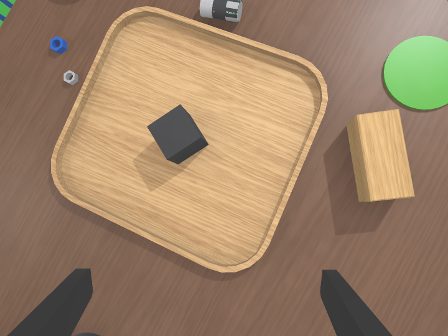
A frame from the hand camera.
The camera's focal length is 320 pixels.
Estimate how far from the lens the nut at (68, 76) is. Answer in a sentence.
=> In this image, the depth of the nut at (68, 76) is roughly 44.8 centimeters.
does the block at (379, 157) exceed 17 centimeters in distance from the camera
Yes or no?
=> yes
Which of pixel (98, 29) and the cube at (177, 134) is at the greater distance from the camera? Answer in a sentence.
=> Measured from the camera, the farther of pixel (98, 29) and the cube at (177, 134) is pixel (98, 29).
Need depth of the battery at (221, 9) from the camera. Answer in a sentence.
=> From the viewpoint of this photo, the battery at (221, 9) is 40.3 centimeters away.
Relative to the camera, is pixel (398, 177) nearer than pixel (392, 108)? Yes or no?
=> yes
Need depth of the coaster at (418, 72) from the camera. Tell me briefly.
=> The camera depth at the coaster at (418, 72) is 37.9 centimeters.
Depth reading at pixel (412, 89)? Answer in a sentence.
=> Seen from the camera, pixel (412, 89) lies at a depth of 37.8 centimeters.
